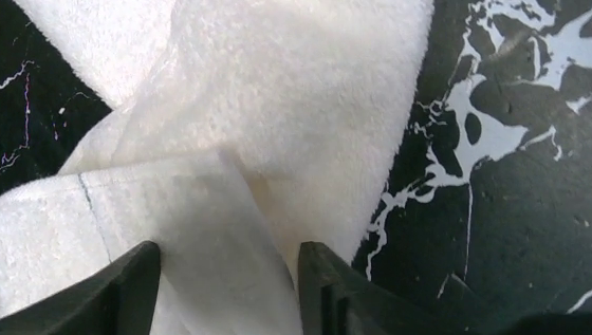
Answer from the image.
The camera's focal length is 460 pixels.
How far from the camera would you say the spot at (x=25, y=273) is?
6.7 in
How far back from the lens is the spot at (x=73, y=31)?
7.2 in
What depth would a depth sensor at the camera report for the spot at (x=546, y=205)?
5.9 in
need distance the spot at (x=73, y=31) to the spot at (x=557, y=124)
7.0 in
Can you estimate how far the spot at (x=245, y=43) is from the spot at (x=25, y=273)?
4.9 in
Less than 3.3 in between the lens and the spot at (x=514, y=244)?
no
